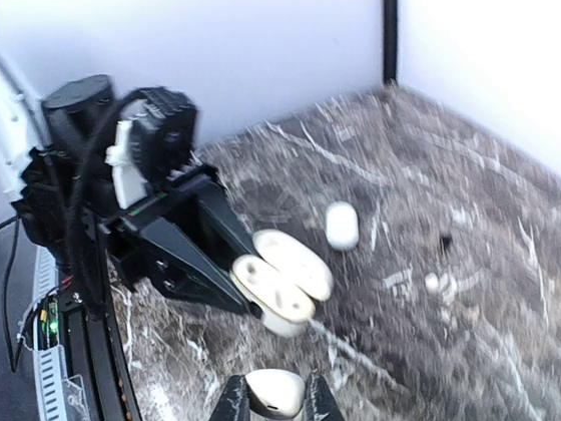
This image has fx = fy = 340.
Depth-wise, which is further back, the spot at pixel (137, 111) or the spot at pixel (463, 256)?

the spot at pixel (463, 256)

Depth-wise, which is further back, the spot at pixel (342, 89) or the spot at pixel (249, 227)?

the spot at pixel (342, 89)

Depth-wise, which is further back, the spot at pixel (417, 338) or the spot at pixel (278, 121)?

the spot at pixel (278, 121)

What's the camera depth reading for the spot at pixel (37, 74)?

0.455 meters

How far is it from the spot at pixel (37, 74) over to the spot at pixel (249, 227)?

0.453 meters

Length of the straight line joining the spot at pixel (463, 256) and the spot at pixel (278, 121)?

0.437 meters

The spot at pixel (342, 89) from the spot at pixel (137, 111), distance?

0.702 meters

